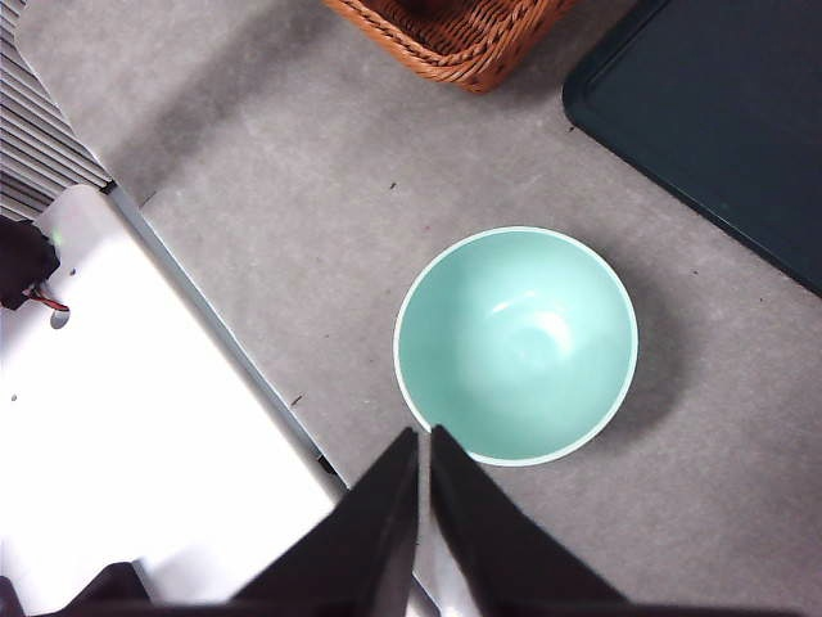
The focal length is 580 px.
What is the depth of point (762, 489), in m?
0.28
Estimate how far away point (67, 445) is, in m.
0.42
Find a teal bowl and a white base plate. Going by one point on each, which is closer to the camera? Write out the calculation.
Teal bowl: at (516, 345), depth: about 32.9 cm
White base plate: at (117, 426), depth: about 41.0 cm
Comparison: 32.9 < 41.0
Closer to the camera: teal bowl
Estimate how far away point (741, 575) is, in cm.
27.1
